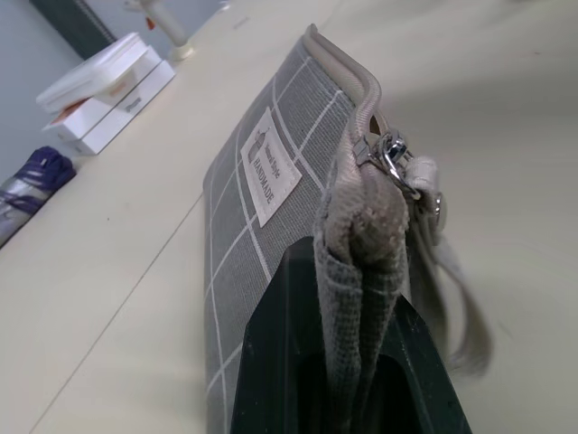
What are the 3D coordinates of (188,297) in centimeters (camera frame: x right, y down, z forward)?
(-5.4, 4.3, 19.1)

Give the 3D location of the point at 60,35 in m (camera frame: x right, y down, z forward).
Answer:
(-0.505, -0.404, 0.783)

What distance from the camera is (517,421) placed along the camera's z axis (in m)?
0.087

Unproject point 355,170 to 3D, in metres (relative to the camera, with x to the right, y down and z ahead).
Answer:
(0.013, -0.009, 0.070)

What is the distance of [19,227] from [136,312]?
1.131 ft

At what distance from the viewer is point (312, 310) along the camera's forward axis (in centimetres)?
6.4

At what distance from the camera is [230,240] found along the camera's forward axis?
0.170 metres

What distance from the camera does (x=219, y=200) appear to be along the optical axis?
207mm

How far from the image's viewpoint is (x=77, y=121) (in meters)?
0.470

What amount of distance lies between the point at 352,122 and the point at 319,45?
7.2cm

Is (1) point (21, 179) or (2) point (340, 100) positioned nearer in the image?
(2) point (340, 100)

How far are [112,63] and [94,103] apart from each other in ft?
0.223

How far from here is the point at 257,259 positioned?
0.461 feet

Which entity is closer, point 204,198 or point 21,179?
point 204,198

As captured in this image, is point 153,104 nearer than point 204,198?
No

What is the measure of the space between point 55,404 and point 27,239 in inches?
11.32

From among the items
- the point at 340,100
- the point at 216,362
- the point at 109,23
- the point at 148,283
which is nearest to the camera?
the point at 340,100

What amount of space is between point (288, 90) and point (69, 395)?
195 millimetres

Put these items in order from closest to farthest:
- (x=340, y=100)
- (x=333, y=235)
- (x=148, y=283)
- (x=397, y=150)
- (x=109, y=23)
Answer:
(x=333, y=235), (x=397, y=150), (x=340, y=100), (x=148, y=283), (x=109, y=23)

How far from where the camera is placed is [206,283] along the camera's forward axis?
18.5 centimetres

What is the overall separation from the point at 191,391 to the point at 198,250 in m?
0.088

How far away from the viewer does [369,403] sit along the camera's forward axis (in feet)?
0.199

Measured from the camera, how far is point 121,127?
0.506 m
